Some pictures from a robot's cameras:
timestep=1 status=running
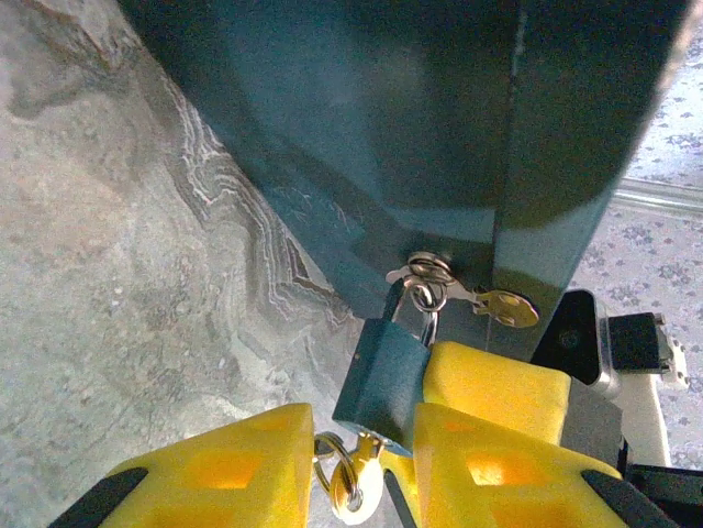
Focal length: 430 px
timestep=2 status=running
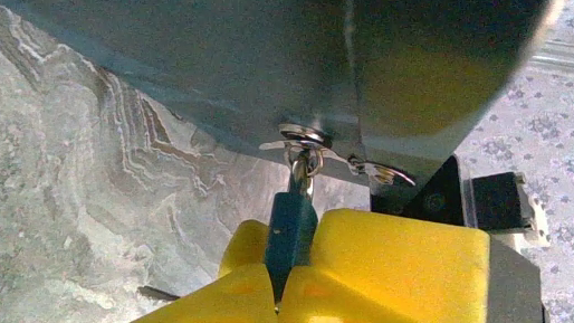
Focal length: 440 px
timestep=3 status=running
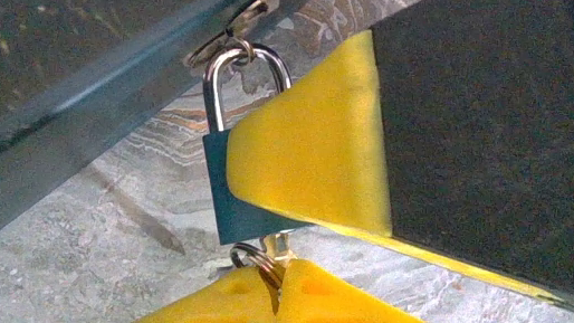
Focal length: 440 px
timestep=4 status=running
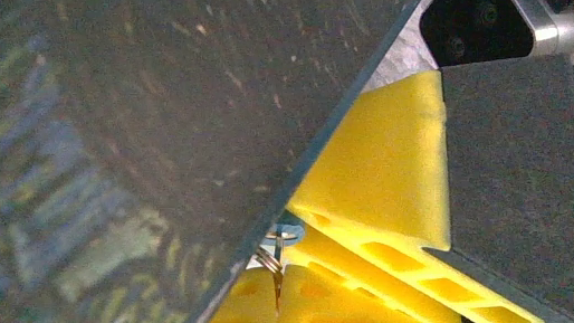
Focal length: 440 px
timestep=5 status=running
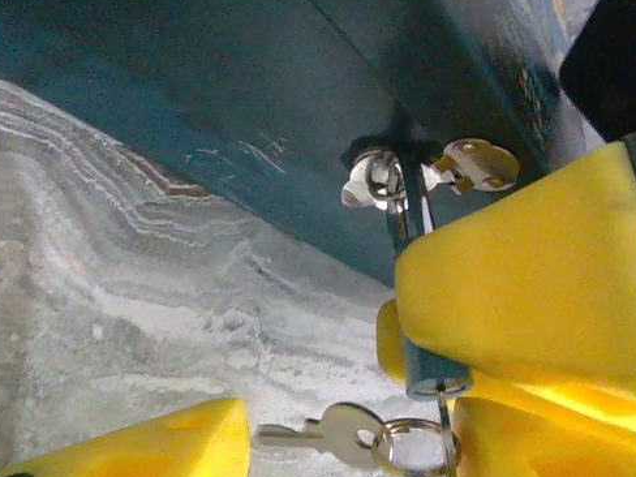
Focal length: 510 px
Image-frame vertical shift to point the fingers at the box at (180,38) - up
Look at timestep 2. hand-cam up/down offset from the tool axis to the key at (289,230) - up by 1cm
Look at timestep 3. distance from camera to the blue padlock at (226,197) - 10cm
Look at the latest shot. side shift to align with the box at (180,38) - left by 3cm
